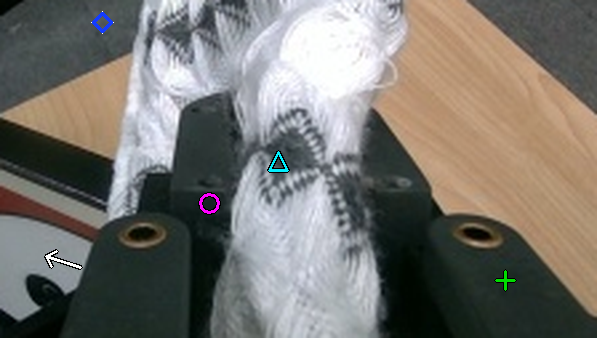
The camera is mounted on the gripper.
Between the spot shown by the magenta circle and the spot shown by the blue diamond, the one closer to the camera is the spot shown by the magenta circle.
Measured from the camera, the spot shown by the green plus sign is 2.7 in away.
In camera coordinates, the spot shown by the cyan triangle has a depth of 3.0 in.
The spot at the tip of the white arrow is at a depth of 5.7 in.
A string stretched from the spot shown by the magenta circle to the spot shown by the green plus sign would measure 1.4 in.
